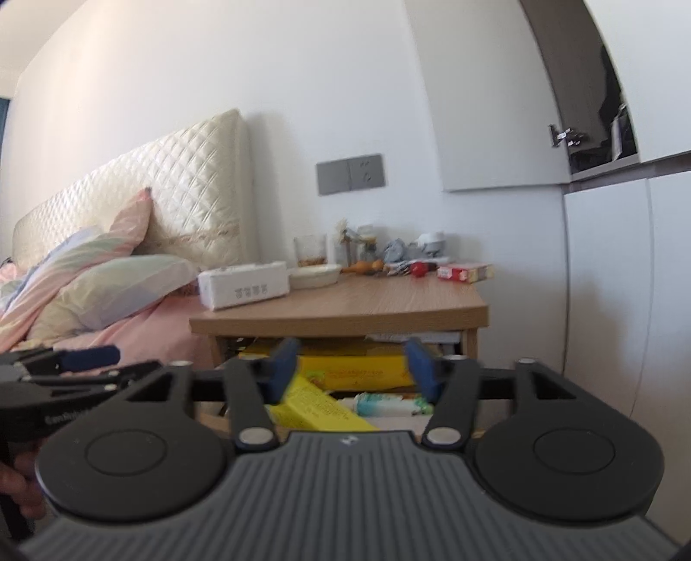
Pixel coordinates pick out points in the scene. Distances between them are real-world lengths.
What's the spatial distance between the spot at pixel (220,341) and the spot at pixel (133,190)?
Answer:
Approx. 686 millimeters.
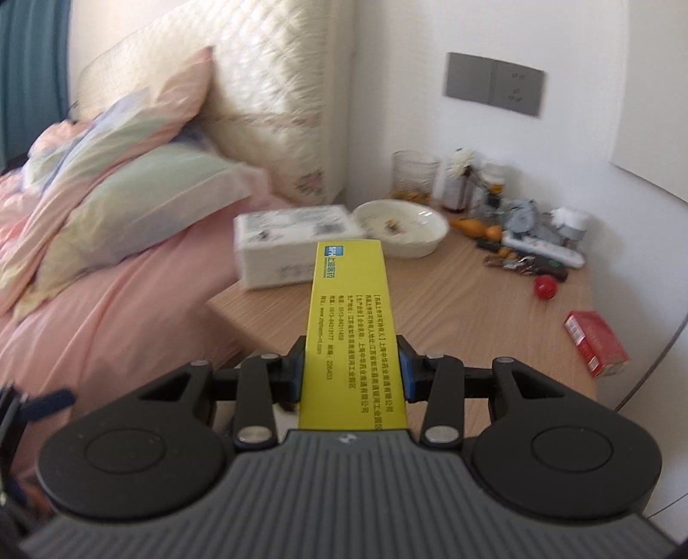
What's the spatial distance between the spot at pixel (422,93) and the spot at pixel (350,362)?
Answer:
Approx. 550 millimeters.
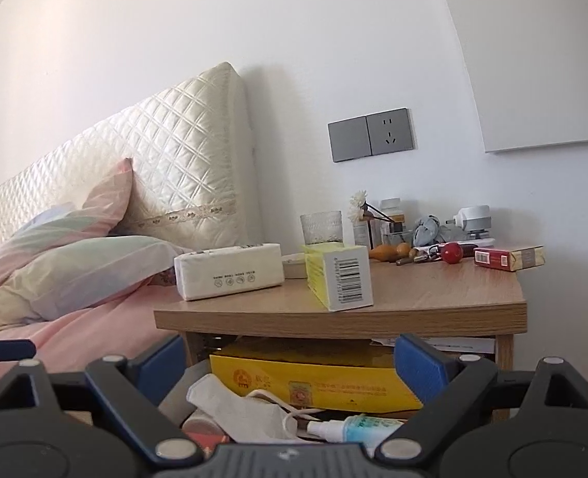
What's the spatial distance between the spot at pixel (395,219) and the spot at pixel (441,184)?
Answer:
Approx. 123 millimeters.
